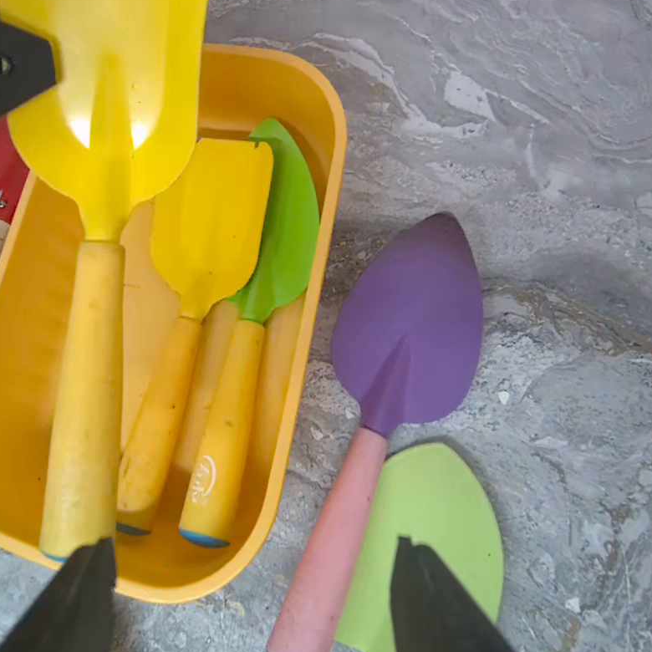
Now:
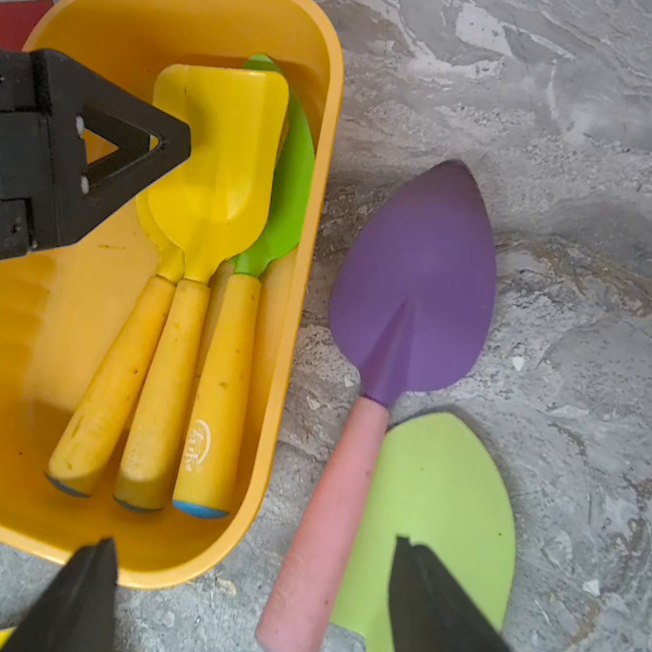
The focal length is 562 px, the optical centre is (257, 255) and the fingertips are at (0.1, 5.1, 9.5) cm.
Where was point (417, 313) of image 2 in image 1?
[412, 350]
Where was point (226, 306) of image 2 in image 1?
[232, 351]
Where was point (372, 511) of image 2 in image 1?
[372, 535]
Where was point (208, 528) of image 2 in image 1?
[216, 552]
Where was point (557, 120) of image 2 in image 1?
[535, 178]
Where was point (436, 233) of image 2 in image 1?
[429, 277]
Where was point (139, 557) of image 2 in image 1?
[150, 573]
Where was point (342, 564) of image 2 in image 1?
[346, 584]
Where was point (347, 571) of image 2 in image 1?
[350, 591]
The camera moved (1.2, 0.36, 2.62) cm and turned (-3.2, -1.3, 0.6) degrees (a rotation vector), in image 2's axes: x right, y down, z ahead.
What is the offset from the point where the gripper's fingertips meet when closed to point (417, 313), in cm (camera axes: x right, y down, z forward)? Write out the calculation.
Same point in image 1: (412, 350)
Lens distortion: small
Without the rotation = (412, 350) rotated by (3.2, 1.3, -0.6) degrees = (425, 317)
Parallax in x = 425 - 417 = 8 px, too small to triangulate
Depth ≈ 26.8 cm
Right of the camera ≈ 7.7 cm
Down from the camera ≈ 2.6 cm
Offset = (right, down, depth) - fingertips = (7.7, 2.6, 26.8) - (0.1, 5.1, 9.5) = (7.6, -2.5, 17.3) cm
Between the fingers? no
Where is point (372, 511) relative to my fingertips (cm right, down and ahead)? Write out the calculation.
Same point in image 1: (372, 535)
Lens distortion: small, but non-square pixels can throw off triangulation
Depth ≈ 25.5 cm
Right of the camera ≈ 5.2 cm
Down from the camera ≈ 10.9 cm
Offset = (right, down, depth) - fingertips = (5.2, 10.9, 25.5) - (0.1, 5.1, 9.5) = (5.1, 5.8, 16.0) cm
Between the fingers? no
